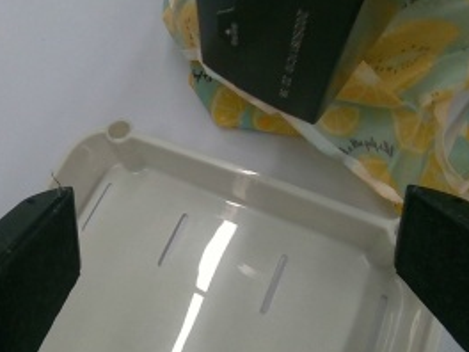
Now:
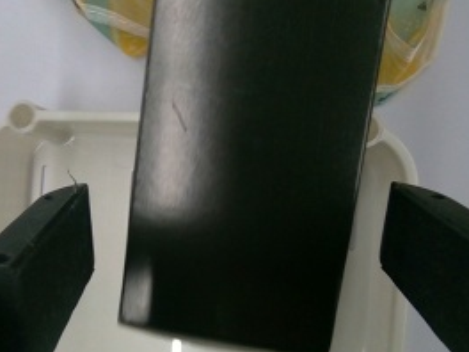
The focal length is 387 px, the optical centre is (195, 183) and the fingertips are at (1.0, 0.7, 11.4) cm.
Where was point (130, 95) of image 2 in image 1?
[206, 154]
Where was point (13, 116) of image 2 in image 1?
[112, 128]
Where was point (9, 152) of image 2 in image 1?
[92, 158]
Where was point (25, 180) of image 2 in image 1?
[89, 190]
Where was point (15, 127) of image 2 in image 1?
[109, 136]
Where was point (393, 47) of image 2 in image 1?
[447, 179]
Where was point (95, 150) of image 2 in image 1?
[157, 185]
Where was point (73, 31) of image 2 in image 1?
[183, 97]
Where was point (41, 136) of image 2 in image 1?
[122, 156]
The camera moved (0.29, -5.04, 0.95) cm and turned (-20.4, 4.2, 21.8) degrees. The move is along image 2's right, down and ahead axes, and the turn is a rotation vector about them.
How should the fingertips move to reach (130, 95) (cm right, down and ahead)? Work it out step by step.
Match in image 1: (206, 154)
Lens distortion: small
With the camera's turn undone = (206, 154) rotated by (20.4, -4.2, -21.8) degrees = (137, 12)
Shift in y = 12 − 95 = -83 px
Pixels from centre = 12 − 183 = -171 px
Depth = (focal length × move down − pixels from centre × move ahead) ÷ shift = (387 × (-5.04) − (-171) × 0.95) ÷ (-83) = (-1950.48 − (-162.45)) ÷ (-83) = -1788.03 ÷ (-83) = 21.5 cm
Right of the camera = (x − centre x) × depth ÷ focal length = (130 − 195) × 21.5 ÷ 387 = -3.6 cm
Down from the camera = (y − centre y) × depth ÷ focal length = (95 − 183) × 21.5 ÷ 387 = -4.9 cm
From the fingertips = (right, down, depth) − fingertips = (-3.6, -4.9, 21.5) − (1.0, 0.7, 11.4) = (-4.6, -5.6, 10.1) cm
Would the fingertips close on that exact spot? no
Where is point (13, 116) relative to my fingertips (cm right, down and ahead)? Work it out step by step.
Match in image 1: (112, 128)
Lens distortion: small
With the camera's turn undone = (112, 128) rotated by (20.4, -4.2, -21.8) degrees = (27, 22)
Shift in y = 22 − 116 = -94 px
Pixels from centre = 22 − 183 = -161 px
Depth = (focal length × move down − pixels from centre × move ahead) ÷ shift = (387 × (-5.04) − (-161) × 0.95) ÷ (-94) = (-1950.48 − (-152.95)) ÷ (-94) = -1797.53 ÷ (-94) = 19.1 cm
Right of the camera = (x − centre x) × depth ÷ focal length = (13 − 195) × 19.1 ÷ 387 = -9.0 cm
Down from the camera = (y − centre y) × depth ÷ focal length = (116 − 183) × 19.1 ÷ 387 = -3.3 cm
From the fingertips = (right, down, depth) − fingertips = (-9.0, -3.3, 19.1) − (1.0, 0.7, 11.4) = (-10.0, -4.0, 7.7) cm
Would the fingertips close on that exact spot? no
